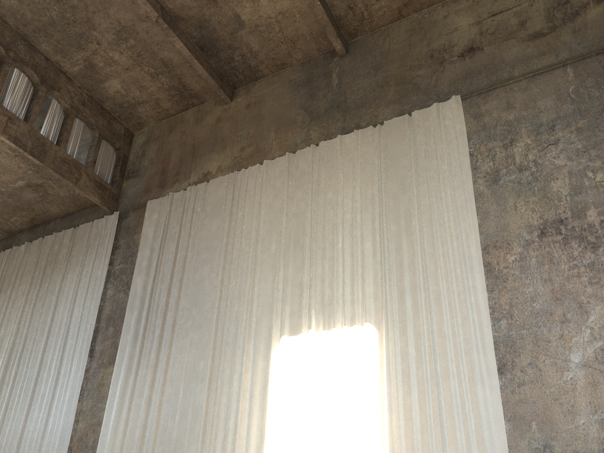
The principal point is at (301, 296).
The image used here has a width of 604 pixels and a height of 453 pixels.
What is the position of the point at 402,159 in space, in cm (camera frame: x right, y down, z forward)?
(186, -254, 960)

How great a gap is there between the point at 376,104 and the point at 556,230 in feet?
15.5

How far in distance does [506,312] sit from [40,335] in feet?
35.5

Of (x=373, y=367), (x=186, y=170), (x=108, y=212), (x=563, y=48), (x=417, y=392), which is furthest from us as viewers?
(x=108, y=212)

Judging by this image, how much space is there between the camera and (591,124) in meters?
8.24

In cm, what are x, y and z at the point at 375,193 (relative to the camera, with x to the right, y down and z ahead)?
(135, -190, 956)

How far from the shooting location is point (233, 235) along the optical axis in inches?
430

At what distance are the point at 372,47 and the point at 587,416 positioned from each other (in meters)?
8.78

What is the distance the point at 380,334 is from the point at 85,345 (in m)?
7.13

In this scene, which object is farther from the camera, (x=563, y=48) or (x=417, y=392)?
(x=563, y=48)

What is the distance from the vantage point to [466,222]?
842cm

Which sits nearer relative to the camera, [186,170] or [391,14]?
[391,14]

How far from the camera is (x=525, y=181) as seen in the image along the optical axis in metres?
8.40

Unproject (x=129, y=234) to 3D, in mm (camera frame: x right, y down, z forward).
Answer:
(-4334, -1561, 13021)

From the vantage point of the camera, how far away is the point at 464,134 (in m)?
9.16

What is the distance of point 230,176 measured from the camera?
1173cm

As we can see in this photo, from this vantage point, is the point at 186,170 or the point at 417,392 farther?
the point at 186,170

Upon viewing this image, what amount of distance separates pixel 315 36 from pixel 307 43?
0.89 ft

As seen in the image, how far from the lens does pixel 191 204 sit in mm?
11981

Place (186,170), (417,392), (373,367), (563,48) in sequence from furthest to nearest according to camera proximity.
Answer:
(186,170), (563,48), (373,367), (417,392)

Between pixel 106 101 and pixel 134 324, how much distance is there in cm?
650

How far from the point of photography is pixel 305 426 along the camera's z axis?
829cm

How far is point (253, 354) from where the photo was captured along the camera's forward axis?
9.39 meters
